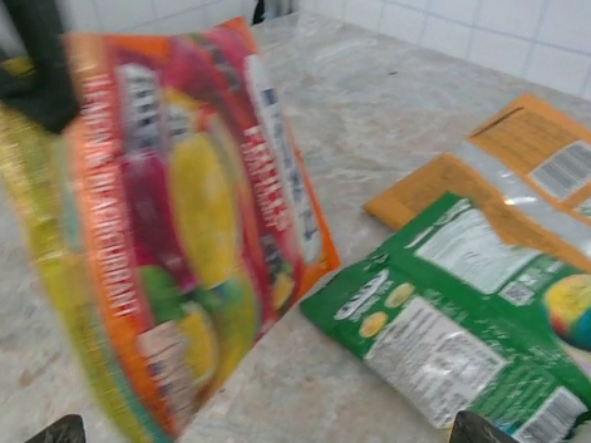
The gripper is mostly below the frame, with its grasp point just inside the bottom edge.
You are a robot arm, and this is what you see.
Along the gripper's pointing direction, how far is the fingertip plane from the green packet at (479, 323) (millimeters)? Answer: 153
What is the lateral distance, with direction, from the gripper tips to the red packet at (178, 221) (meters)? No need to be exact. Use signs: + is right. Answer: -0.03
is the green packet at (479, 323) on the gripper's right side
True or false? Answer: true
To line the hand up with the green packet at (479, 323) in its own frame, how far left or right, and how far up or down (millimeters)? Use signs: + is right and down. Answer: [115, 72]
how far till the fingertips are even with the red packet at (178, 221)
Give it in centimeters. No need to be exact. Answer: 7
